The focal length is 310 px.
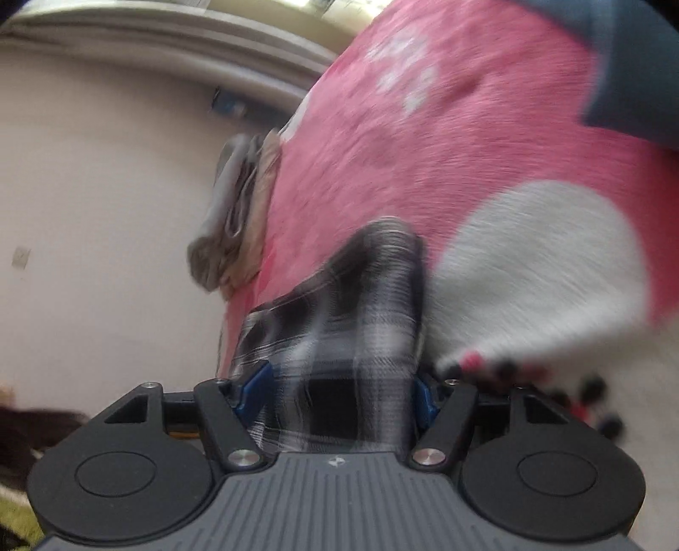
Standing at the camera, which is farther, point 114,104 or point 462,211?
point 114,104

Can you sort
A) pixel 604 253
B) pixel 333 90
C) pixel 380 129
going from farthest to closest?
pixel 333 90
pixel 380 129
pixel 604 253

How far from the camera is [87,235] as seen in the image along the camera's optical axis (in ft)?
3.324

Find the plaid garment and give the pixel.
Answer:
(361, 297)

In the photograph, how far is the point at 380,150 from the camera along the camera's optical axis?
0.740 ft

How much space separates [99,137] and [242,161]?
1.177 m

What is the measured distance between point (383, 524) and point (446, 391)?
5.9 centimetres

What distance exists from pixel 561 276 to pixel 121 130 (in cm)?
162.3

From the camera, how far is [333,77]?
380mm

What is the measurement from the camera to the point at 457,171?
0.492ft

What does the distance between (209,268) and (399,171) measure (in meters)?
0.397

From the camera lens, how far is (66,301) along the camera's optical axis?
3.154 ft

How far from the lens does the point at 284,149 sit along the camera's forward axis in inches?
19.75

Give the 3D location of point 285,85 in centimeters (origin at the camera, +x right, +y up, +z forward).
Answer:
(-22.7, 89.5, 117.6)

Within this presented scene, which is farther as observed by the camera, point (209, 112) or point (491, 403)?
point (209, 112)

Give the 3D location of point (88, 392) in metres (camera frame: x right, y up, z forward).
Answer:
(-1.041, -0.425, 0.981)

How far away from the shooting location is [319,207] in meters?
0.304

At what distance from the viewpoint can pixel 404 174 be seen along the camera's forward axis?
0.627 feet
